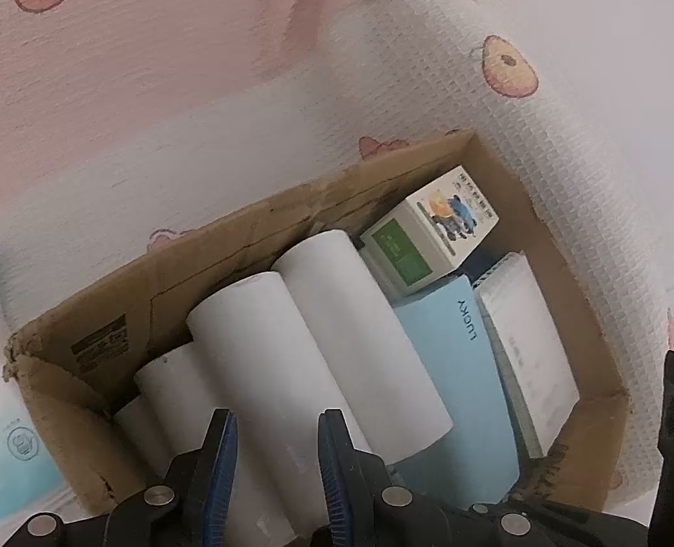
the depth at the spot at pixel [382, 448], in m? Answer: 0.165 meters.
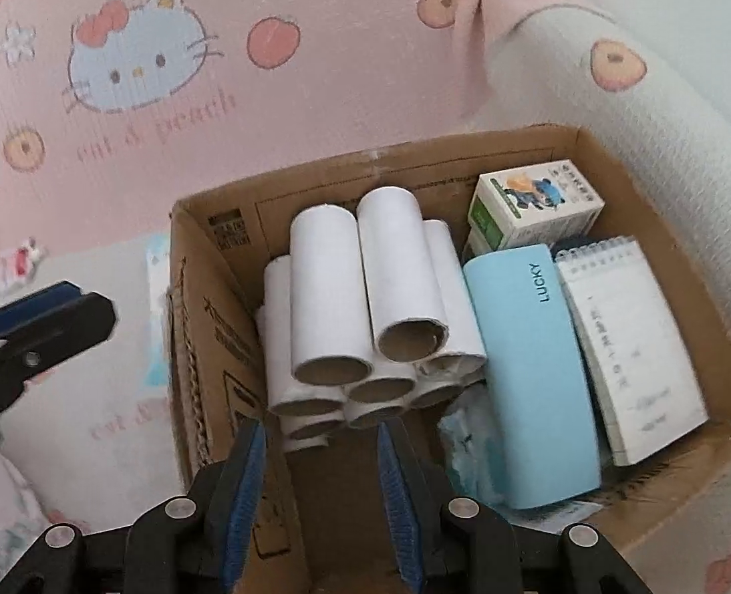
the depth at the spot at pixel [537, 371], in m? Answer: 0.217 meters.
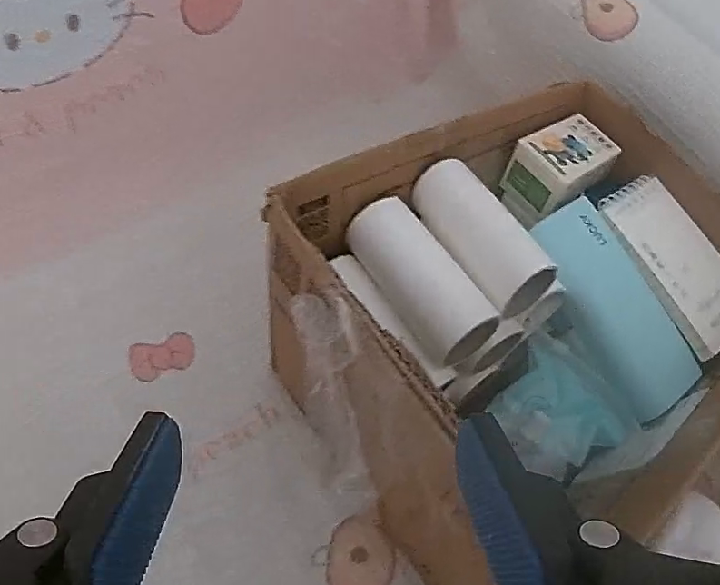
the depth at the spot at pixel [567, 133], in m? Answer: 0.408 meters.
